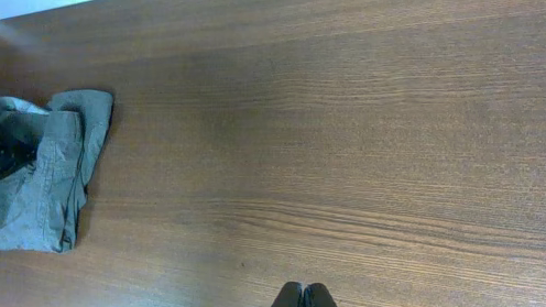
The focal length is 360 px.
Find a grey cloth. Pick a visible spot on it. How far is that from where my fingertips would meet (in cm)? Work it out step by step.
Where the fingertips would meet: pixel (302, 301), depth ~ 9.5 cm
Grey cloth: pixel (21, 219), depth ~ 56.1 cm
Forward = object depth - fingertip depth = 56.1 - 9.5 = 46.6 cm
Right of the fingertips ~ -44.6 cm
Down from the fingertips ~ 4.2 cm
Total distance = sqrt(forward**2 + right**2 + down**2) = sqrt(46.6**2 + (-44.6)**2 + 4.2**2) = 64.6 cm
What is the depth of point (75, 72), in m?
0.68
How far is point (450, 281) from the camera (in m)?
0.37
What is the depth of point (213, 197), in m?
0.50
